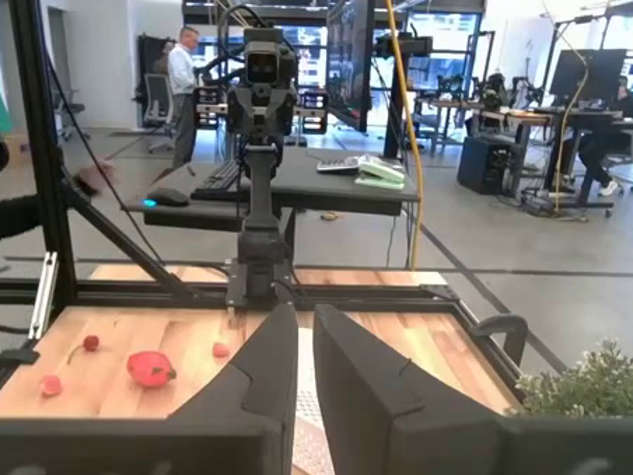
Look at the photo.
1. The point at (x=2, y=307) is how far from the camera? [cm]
78.3 cm
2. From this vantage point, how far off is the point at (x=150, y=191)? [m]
1.225 m
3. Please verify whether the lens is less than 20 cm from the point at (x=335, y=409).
yes
